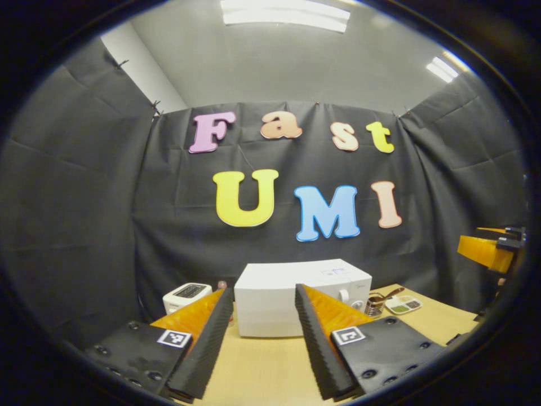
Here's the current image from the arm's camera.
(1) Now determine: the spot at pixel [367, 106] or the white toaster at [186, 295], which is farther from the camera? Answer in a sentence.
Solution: Between the spot at pixel [367, 106] and the white toaster at [186, 295], the one lying at greater depth is the spot at pixel [367, 106].
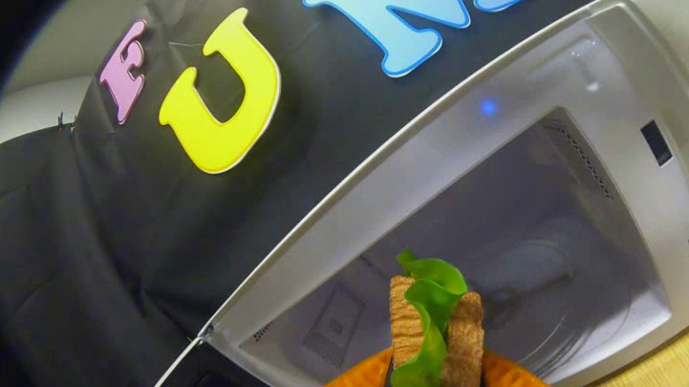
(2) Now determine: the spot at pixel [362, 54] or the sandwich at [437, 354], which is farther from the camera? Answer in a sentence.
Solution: Between the spot at pixel [362, 54] and the sandwich at [437, 354], the one lying at greater depth is the spot at pixel [362, 54].
